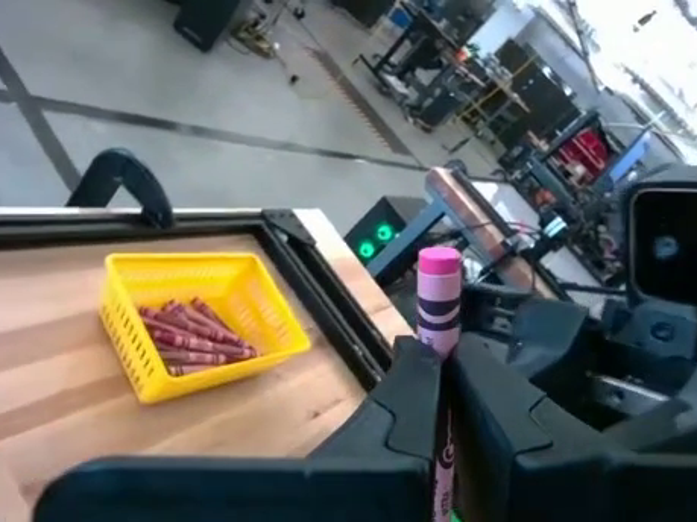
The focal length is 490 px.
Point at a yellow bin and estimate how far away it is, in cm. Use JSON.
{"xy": [228, 279], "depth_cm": 48.1}
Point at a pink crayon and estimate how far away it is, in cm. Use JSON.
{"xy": [441, 258], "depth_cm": 9.8}
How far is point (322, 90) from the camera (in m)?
4.33
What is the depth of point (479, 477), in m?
0.07
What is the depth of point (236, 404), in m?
0.42
